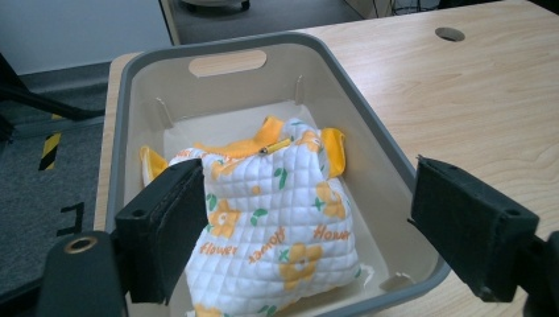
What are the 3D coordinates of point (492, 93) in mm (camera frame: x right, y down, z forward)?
(290, -90, 388)

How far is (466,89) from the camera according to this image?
392 millimetres

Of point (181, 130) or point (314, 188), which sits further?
point (181, 130)

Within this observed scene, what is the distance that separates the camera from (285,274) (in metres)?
0.174

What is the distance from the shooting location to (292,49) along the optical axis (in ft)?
1.026

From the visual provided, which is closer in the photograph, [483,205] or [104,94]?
[483,205]

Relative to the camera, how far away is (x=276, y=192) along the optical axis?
19.5cm

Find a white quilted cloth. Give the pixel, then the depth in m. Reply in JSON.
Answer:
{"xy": [277, 218], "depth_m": 0.185}

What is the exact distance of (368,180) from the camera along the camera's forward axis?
24.3cm

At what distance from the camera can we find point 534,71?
16.61 inches

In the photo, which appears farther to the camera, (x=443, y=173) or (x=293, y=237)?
(x=293, y=237)

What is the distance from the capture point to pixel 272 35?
11.88 inches

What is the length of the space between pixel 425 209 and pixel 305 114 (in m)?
0.270

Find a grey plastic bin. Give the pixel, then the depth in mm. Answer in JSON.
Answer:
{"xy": [369, 119], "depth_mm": 228}

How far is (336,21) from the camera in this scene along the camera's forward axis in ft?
5.589

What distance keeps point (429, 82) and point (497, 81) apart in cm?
10.1

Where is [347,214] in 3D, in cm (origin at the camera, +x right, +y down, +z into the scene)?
(4.5, 3.7, 19.2)

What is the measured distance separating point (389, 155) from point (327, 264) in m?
0.090

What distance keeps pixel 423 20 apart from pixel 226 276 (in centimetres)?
55.3
